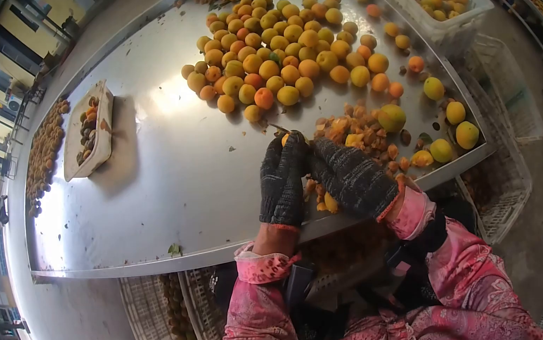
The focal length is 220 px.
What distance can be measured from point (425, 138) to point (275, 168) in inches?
12.14

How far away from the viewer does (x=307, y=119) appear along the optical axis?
44.8 centimetres

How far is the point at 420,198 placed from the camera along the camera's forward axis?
0.23m

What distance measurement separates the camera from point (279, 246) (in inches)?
10.45

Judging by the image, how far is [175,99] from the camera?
5713 millimetres

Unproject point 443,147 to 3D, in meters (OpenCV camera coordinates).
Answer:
(0.315, -0.040, 0.302)

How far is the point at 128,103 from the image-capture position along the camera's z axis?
563 millimetres

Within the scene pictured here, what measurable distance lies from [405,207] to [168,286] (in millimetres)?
919

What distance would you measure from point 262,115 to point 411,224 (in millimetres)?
334

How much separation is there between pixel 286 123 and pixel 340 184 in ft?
0.79

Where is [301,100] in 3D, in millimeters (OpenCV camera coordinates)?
(63, -149, 447)

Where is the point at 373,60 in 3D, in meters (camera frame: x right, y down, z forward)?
(0.211, -0.229, 0.375)

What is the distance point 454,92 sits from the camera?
1.039 feet

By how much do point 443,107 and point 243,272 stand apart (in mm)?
503

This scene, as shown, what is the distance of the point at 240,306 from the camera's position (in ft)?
0.85

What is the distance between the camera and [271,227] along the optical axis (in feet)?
0.86

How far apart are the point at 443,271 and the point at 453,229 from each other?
6.5 cm

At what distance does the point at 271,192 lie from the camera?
0.27 meters
